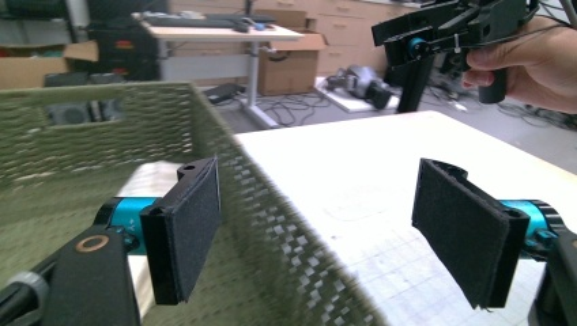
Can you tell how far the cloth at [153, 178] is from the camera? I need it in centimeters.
It's 37.9 cm away.
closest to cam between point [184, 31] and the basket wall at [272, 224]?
the basket wall at [272, 224]
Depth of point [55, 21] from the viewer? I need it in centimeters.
Roughly 235.5 cm from the viewpoint.
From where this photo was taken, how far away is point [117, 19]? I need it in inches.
Around 93.6 in.
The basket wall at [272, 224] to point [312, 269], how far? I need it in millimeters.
Roughly 53 mm.
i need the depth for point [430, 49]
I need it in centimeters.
25.9 cm, roughly.
